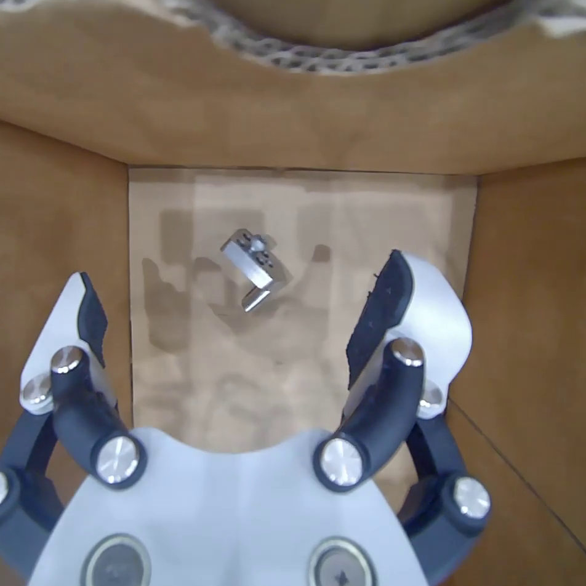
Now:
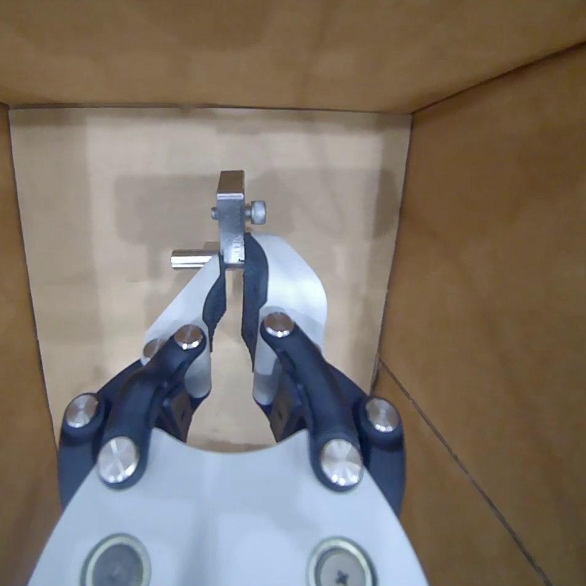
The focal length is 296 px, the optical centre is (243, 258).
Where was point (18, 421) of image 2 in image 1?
hidden
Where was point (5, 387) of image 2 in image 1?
hidden
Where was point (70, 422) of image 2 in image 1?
on the gripper
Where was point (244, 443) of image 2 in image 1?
hidden
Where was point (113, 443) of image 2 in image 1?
on the gripper
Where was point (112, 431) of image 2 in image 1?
on the gripper
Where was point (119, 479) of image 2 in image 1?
on the gripper
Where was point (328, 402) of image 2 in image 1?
on the gripper
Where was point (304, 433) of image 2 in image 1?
on the gripper
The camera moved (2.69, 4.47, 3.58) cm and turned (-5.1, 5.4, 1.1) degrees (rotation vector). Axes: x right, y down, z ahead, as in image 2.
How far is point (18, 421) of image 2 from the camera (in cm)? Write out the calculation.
Match in image 1: hidden, so can't triangulate
Depth by eye ≈ 16.2 cm
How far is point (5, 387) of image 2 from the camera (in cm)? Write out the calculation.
Match in image 1: hidden, so can't triangulate
Depth by eye ≈ 15.6 cm
